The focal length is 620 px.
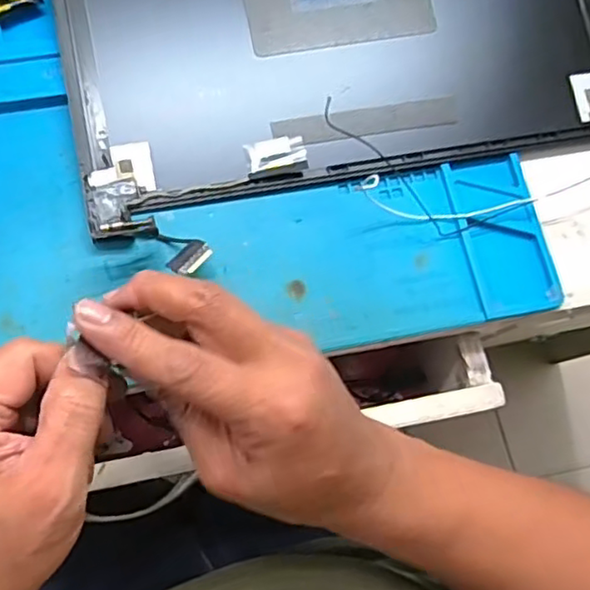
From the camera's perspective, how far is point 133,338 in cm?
24.8

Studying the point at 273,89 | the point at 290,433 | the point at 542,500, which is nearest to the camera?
the point at 290,433

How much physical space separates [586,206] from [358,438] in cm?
24.3

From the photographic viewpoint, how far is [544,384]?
1199mm

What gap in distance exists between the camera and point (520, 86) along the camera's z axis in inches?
17.41

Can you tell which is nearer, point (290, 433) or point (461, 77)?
point (290, 433)

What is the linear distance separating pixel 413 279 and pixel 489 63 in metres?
0.155

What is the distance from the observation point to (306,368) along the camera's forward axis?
0.267m

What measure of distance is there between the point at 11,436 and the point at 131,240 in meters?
0.160

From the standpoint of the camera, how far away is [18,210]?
14.14 inches

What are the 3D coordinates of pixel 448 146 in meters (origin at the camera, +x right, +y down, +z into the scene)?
(0.091, -0.092, 0.423)

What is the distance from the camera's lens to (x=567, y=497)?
368 millimetres

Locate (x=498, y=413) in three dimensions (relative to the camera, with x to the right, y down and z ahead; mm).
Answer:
(344, 214, 1174)

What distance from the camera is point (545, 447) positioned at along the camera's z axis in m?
1.193

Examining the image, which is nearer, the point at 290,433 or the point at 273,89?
the point at 290,433

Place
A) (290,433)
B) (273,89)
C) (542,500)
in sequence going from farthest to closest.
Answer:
1. (273,89)
2. (542,500)
3. (290,433)

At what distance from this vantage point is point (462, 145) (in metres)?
0.425

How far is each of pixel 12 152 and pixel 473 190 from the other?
28.9cm

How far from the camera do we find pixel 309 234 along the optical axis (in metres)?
0.390

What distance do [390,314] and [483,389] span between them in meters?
0.082

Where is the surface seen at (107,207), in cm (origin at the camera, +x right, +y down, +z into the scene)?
(-11.4, -5.2, 36.3)

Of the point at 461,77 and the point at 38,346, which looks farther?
the point at 461,77
